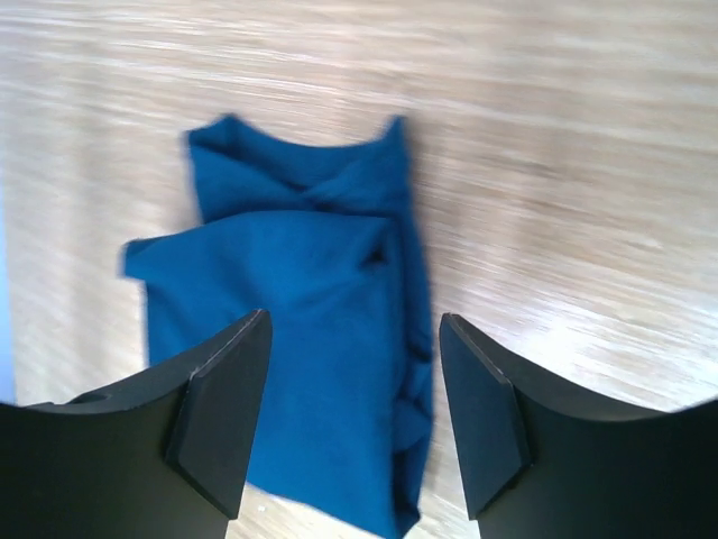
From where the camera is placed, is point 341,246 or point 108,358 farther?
point 108,358

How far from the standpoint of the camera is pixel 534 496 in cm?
6.9

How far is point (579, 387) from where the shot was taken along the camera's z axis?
83mm

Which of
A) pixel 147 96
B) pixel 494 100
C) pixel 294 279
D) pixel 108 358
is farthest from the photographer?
pixel 108 358

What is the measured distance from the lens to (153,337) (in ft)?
1.062

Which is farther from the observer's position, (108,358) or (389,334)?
(108,358)

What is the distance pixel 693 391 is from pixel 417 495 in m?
0.164

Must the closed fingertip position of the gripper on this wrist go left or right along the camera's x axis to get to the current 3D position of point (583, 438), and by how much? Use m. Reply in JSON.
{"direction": "right", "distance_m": 0.030}

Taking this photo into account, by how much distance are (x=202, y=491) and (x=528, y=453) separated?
0.203 feet

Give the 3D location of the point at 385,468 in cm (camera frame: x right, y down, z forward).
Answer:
(1.4, 11.1, 24.3)

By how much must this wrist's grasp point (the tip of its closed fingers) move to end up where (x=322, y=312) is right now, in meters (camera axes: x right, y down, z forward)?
(-0.018, 0.006, 0.091)

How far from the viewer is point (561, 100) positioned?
7.85 inches

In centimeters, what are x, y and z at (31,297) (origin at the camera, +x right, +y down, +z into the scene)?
(-38.5, 3.3, 50.9)

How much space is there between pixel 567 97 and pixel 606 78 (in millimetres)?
17

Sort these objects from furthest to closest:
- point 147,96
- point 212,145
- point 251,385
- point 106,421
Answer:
point 147,96 → point 212,145 → point 251,385 → point 106,421

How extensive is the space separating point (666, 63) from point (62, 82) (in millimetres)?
464

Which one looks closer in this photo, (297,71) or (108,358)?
(297,71)

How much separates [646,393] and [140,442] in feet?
0.725

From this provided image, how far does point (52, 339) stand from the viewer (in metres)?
0.502

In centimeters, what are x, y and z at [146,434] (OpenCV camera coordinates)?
(-3.1, 2.4, 6.3)

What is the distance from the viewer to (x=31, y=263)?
0.493 metres

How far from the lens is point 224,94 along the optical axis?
0.301m

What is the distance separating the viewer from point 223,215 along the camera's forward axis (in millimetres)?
296

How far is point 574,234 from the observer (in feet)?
0.680

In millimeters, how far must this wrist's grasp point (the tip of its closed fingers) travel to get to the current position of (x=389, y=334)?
83

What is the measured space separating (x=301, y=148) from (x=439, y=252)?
109mm

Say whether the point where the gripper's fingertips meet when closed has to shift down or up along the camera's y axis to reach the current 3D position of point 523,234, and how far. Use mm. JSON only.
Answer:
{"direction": "up", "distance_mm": 35}
